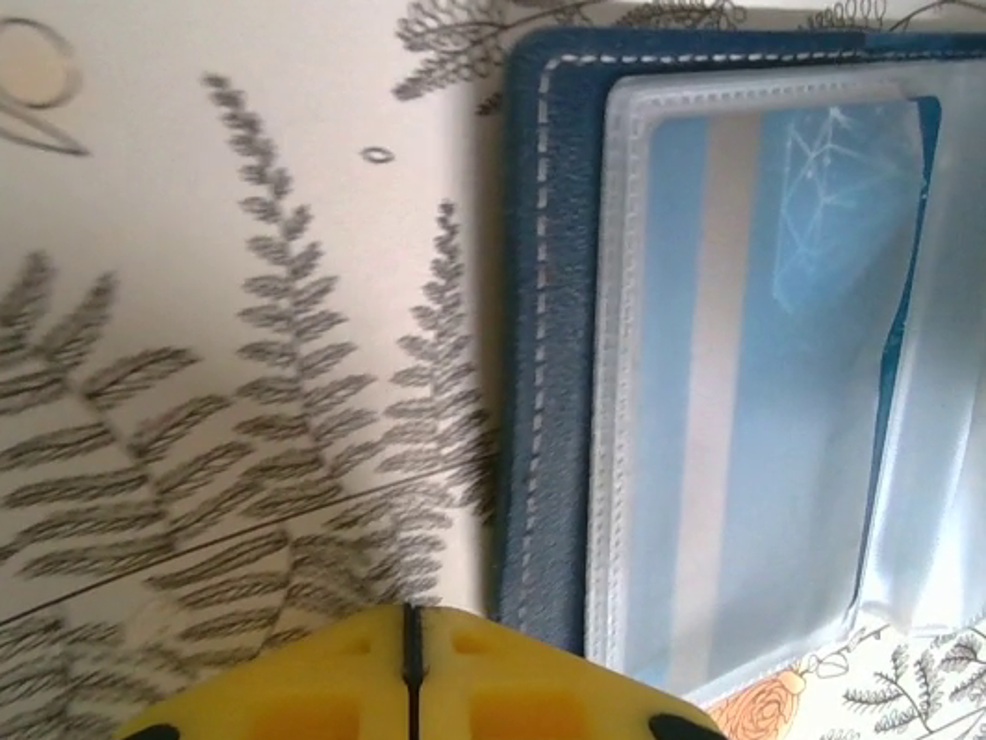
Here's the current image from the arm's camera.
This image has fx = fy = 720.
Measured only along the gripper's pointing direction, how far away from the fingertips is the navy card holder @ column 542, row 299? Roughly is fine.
about 1 centimeter
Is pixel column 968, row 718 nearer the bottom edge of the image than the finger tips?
yes
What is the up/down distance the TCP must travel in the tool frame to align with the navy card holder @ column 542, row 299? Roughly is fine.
up 4 centimeters
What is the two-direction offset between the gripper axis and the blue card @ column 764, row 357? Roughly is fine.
right 5 centimeters and up 3 centimeters
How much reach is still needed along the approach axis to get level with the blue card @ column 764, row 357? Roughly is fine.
about 2 centimeters
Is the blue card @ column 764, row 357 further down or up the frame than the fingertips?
up
